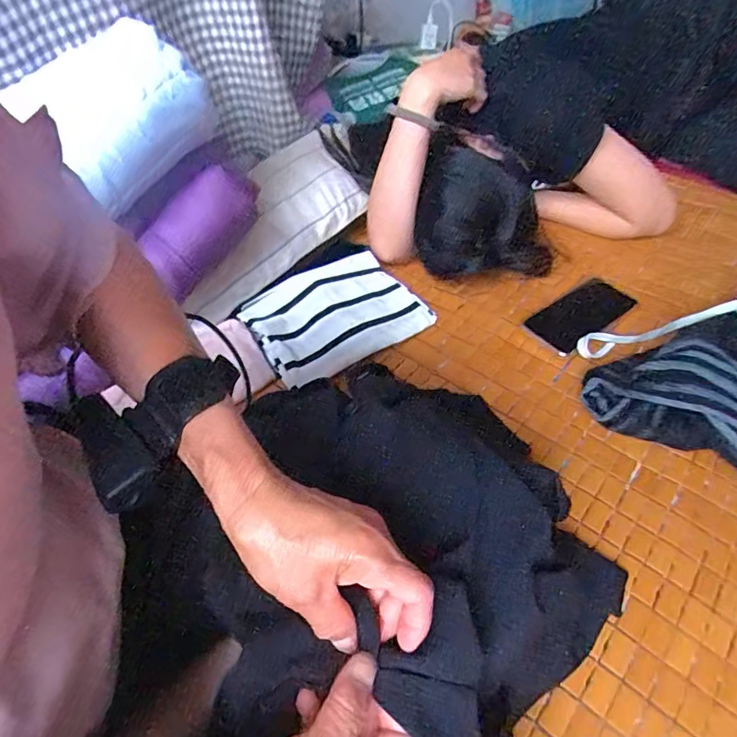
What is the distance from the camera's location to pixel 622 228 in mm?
793

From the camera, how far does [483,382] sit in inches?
23.75

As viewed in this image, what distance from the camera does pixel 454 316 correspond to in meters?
0.681

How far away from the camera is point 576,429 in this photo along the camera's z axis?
55.8 centimetres

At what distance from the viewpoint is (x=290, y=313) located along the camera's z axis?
2.120ft

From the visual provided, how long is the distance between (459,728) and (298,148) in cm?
84.6

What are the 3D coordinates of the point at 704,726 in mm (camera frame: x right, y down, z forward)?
(259, 276, 377)

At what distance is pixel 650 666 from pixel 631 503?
14.7 centimetres

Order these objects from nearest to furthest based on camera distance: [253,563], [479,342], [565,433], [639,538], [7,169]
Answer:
[7,169], [253,563], [639,538], [565,433], [479,342]

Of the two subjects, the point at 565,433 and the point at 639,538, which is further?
the point at 565,433

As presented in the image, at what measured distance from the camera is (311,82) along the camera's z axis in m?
0.935

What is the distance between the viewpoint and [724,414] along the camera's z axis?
0.498 meters

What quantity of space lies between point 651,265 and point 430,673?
2.297ft

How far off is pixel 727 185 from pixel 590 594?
786 millimetres

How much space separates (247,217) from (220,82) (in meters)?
0.366

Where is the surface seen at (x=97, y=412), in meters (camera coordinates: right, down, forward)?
(-0.159, 0.026, 0.286)

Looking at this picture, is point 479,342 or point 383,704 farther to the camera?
point 479,342

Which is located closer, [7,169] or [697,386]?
[7,169]

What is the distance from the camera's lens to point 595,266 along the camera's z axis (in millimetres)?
758

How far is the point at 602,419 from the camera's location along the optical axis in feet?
1.806

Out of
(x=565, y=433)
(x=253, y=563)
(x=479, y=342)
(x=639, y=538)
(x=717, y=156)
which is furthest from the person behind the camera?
(x=717, y=156)

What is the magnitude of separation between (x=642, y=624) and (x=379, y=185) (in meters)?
0.639

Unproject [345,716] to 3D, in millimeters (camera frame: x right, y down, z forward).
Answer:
(-11, 171, 239)
